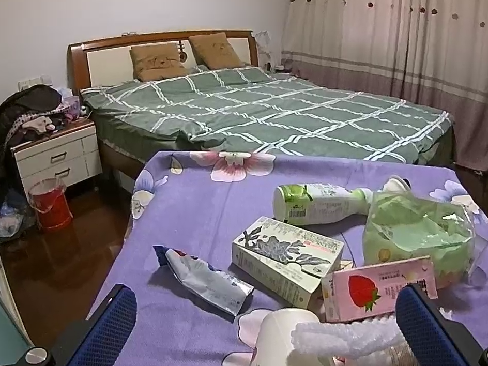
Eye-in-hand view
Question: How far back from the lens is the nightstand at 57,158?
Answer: The nightstand at 57,158 sits about 164.8 centimetres away.

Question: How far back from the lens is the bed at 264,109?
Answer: The bed at 264,109 sits about 176.5 centimetres away.

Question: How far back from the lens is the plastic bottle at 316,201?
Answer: The plastic bottle at 316,201 sits about 42.9 centimetres away.

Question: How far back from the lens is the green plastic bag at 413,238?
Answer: The green plastic bag at 413,238 sits about 34.0 centimetres away.

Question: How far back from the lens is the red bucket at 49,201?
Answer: The red bucket at 49,201 sits about 149.3 centimetres away.

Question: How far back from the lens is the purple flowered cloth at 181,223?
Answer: The purple flowered cloth at 181,223 sits about 45.0 centimetres away.

